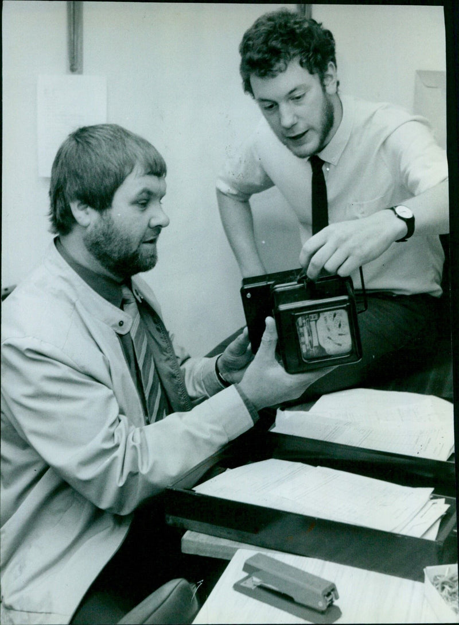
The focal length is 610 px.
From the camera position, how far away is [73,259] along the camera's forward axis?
1374mm

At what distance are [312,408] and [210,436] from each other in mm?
290

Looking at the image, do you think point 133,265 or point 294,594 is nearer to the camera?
point 294,594

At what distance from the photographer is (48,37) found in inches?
53.4

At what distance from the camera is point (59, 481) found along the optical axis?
1327 mm

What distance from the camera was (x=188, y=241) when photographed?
1.43 meters

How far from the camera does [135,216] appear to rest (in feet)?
4.53

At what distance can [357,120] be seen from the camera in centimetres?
147

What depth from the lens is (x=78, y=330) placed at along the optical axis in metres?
1.33

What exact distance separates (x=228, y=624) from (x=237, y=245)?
0.81 metres

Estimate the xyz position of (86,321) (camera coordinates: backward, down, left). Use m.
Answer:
(-1.34, 0.02, 0.31)

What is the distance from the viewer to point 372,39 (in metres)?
1.45

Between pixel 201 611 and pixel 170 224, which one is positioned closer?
pixel 201 611

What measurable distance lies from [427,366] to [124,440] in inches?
30.3

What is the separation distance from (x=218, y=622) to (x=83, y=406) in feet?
1.64

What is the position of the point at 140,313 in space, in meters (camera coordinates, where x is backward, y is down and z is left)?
(-1.44, 0.00, 0.21)

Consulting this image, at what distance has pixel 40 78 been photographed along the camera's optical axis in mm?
1349

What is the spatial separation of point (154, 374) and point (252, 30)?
82cm

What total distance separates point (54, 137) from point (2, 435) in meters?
0.67

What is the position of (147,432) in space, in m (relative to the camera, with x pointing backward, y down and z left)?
(-1.35, 0.27, 0.18)
